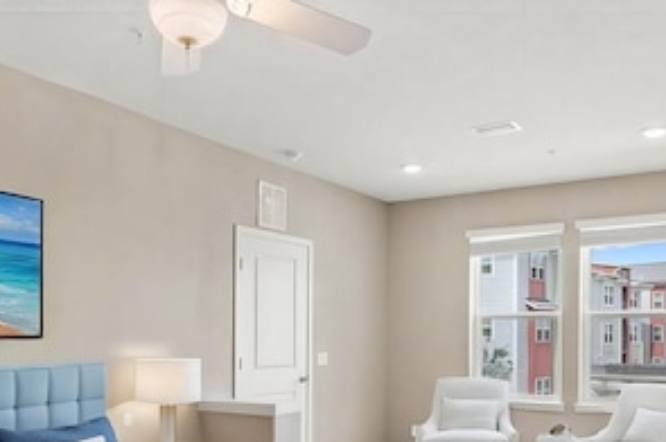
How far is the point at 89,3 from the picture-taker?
3206 mm

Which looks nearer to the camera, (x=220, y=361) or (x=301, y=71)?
(x=301, y=71)

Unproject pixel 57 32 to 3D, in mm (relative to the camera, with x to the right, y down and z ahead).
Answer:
(-1304, -875, 3508)

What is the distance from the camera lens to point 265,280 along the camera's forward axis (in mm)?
5654

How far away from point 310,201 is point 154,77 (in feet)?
7.85

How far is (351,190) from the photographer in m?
6.84

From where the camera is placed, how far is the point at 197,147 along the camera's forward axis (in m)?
5.13

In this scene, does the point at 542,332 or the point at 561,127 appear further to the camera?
the point at 542,332

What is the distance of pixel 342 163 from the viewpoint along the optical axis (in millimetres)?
5842

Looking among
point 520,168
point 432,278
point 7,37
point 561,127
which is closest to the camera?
point 7,37

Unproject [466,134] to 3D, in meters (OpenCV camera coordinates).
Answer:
(0.93, -0.58, 4.99)

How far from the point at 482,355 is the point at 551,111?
122 inches

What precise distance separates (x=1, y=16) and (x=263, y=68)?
1.25 meters

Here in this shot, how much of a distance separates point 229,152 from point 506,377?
3480 mm

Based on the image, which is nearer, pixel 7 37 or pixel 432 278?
pixel 7 37

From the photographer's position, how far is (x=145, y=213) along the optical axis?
4649 millimetres

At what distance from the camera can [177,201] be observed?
491 cm

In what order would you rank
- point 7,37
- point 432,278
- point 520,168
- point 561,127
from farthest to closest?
point 432,278 > point 520,168 > point 561,127 > point 7,37

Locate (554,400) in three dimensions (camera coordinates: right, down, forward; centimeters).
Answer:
(206, 167, 634)

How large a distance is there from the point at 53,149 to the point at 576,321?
4.57 metres

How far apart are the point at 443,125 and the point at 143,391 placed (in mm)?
2587

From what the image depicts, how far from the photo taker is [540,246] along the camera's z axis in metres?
6.58

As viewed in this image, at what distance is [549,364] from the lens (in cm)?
645
